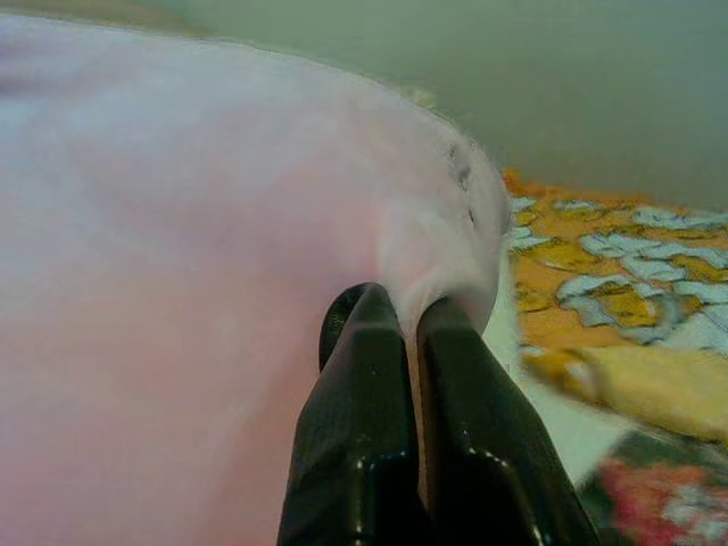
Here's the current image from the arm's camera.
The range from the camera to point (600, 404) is 16.8in.
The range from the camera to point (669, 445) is 14.8in.
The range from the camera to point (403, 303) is 3.4in.
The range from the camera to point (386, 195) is 4.8in.
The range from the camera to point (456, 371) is 2.6in.
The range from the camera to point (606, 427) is 16.1in.
